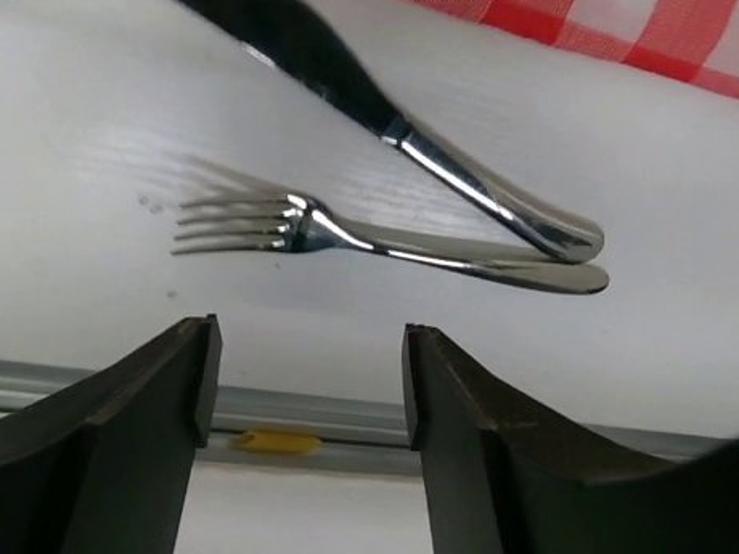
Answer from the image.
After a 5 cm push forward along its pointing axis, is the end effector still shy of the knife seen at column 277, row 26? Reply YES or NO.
YES.

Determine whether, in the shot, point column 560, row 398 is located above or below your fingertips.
Below.

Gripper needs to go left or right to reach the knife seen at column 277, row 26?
left

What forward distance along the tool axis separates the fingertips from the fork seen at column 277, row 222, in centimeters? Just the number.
8.4

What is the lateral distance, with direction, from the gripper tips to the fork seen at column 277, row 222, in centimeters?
1.6 left

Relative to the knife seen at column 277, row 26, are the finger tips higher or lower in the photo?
Lower.

